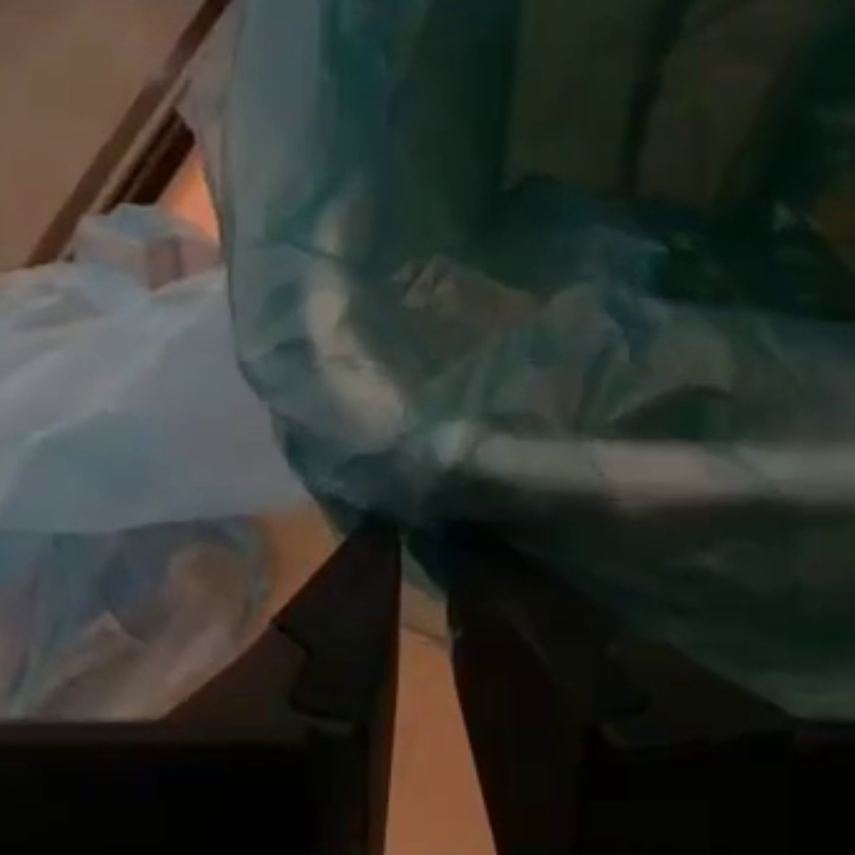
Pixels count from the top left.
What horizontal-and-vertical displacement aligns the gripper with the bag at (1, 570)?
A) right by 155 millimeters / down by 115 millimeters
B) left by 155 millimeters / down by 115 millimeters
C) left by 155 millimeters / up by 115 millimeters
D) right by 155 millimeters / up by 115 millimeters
B
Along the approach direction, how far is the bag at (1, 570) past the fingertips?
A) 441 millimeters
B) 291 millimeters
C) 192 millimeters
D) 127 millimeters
C
